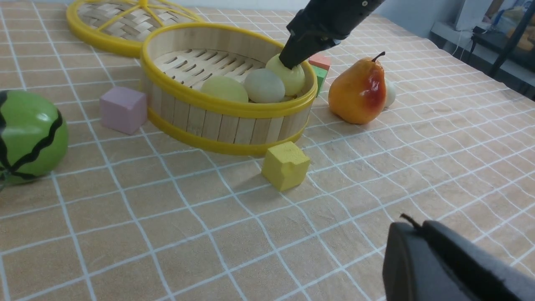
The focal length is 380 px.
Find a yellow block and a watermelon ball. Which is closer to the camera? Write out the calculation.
Yellow block: pixel (286, 162), depth: about 38.6 cm
Watermelon ball: pixel (34, 132), depth: about 29.1 cm
Comparison: 29.1 < 38.6
Answer: watermelon ball
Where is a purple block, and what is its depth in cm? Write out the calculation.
Position in the image: (123, 101)
Edges: (99, 102), (146, 117)
Size in the image = sqrt((146 - 99)^2 + (117 - 102)^2) = 49 px
Actual size: about 5.1 cm
Distance = focal length * actual size / size in the image = 380 * 5.1 / 49 = 39.6 cm
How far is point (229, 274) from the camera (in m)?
0.30
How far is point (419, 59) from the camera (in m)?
0.93
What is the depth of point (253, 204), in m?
0.37
